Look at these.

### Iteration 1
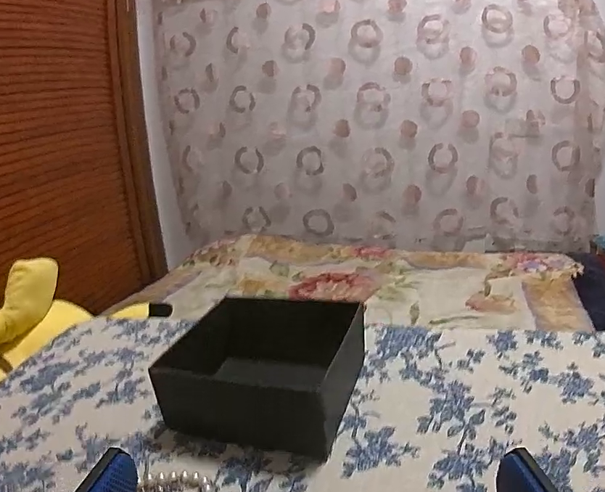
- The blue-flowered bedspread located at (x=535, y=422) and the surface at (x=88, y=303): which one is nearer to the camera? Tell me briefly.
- The blue-flowered bedspread located at (x=535, y=422) is the nearer one.
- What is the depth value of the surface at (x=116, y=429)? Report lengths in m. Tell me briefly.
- Depth: 0.31 m.
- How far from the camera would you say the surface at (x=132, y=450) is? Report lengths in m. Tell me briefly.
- Looks like 0.29 m.

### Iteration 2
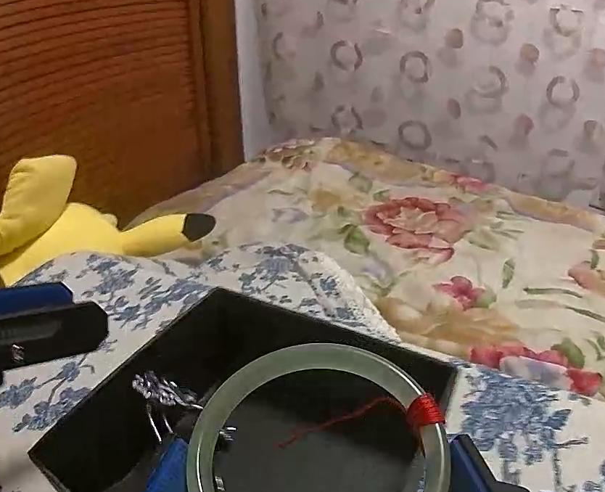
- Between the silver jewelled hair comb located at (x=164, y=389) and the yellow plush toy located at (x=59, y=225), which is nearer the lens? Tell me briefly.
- I'd say the silver jewelled hair comb.
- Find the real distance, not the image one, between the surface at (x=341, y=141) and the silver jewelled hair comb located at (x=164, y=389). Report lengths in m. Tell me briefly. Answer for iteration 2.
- My estimate is 1.30 m.

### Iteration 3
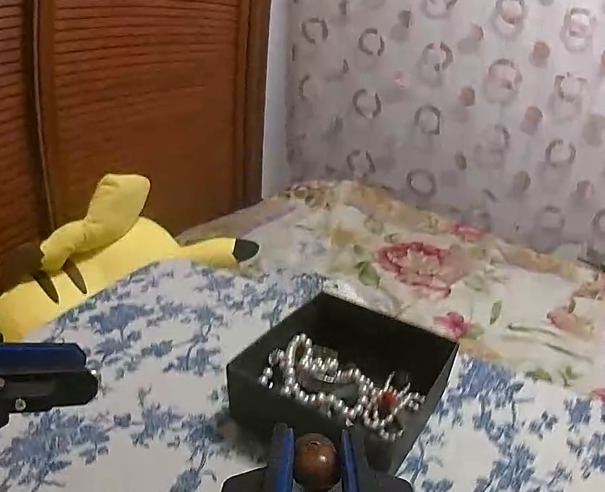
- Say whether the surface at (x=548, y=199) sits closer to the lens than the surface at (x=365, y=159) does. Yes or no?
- yes
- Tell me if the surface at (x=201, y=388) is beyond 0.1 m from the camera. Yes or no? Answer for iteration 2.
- yes
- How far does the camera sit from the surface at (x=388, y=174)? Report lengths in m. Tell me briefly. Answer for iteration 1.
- It's roughly 2.16 m from the lens.
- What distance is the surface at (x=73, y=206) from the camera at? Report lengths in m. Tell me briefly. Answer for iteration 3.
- The surface at (x=73, y=206) sits about 0.94 m away.
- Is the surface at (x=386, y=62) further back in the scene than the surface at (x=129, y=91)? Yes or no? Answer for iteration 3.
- yes
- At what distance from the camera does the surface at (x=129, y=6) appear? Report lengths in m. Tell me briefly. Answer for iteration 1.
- It's roughly 2.01 m from the lens.
